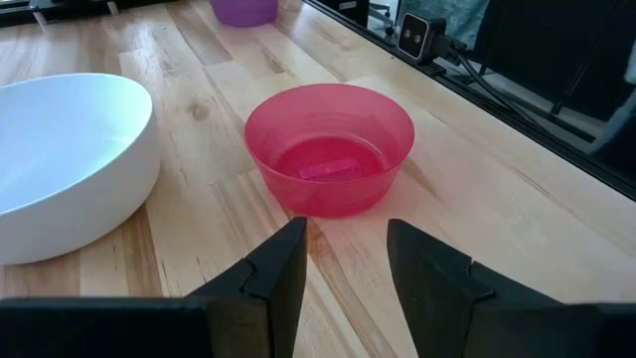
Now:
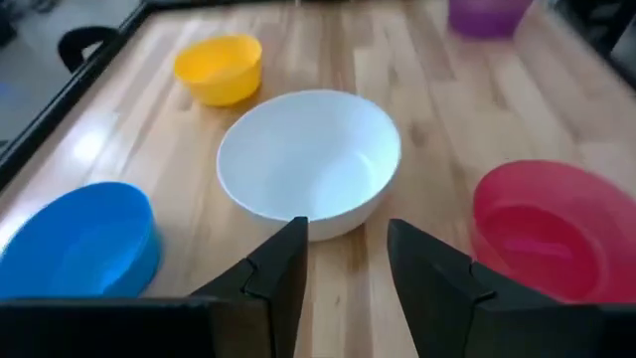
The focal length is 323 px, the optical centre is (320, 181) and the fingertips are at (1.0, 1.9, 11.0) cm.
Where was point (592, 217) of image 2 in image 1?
[361, 124]
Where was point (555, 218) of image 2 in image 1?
[336, 139]
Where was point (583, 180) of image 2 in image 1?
[342, 92]
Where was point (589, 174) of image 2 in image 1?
[346, 85]
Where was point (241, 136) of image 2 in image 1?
out of view
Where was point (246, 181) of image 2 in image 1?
out of view
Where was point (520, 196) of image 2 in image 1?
[300, 128]
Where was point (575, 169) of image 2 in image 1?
[333, 84]
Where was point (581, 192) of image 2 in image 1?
[344, 105]
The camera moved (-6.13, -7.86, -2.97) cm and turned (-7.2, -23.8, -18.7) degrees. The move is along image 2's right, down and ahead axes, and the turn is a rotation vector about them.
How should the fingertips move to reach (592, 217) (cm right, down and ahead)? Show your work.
In image 1: (361, 124)
Lens distortion: small
With the camera's turn undone = (361, 124) rotated by (7.2, 23.8, 18.7) degrees = (544, 112)
Disparity in y = 112 - 217 = -105 px
Pixels from centre = 112 - 181 = -69 px
Depth = (focal length × move down - pixels from centre × move ahead) / disparity = (323 × (-7.86) - (-69) × (-2.97)) / (-105) = (-2538.78 - 204.93) / (-105) = -2743.71 / (-105) = 26.1 cm
Right of the camera ≈ 22.3 cm
Down from the camera ≈ 2.9 cm
From the fingertips = (right, down, depth) - fingertips = (22.3, 2.9, 26.1) - (1.0, 1.9, 11.0) = (21.3, 1.0, 15.1) cm
Between the fingers? no
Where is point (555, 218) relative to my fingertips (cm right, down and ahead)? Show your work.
In image 1: (336, 139)
Lens distortion: small
With the camera's turn undone = (336, 139) rotated by (7.2, 23.8, 18.7) degrees = (505, 122)
Disparity in y = 122 - 218 = -96 px
Pixels from centre = 122 - 181 = -59 px
Depth = (focal length × move down - pixels from centre × move ahead) / disparity = (323 × (-7.86) - (-59) × (-2.97)) / (-96) = (-2538.78 - 175.23) / (-96) = -2714.01 / (-96) = 28.3 cm
Right of the camera ≈ 20.8 cm
Down from the camera ≈ 3.2 cm
From the fingertips = (right, down, depth) - fingertips = (20.8, 3.2, 28.3) - (1.0, 1.9, 11.0) = (19.8, 1.3, 17.3) cm
Between the fingers? no
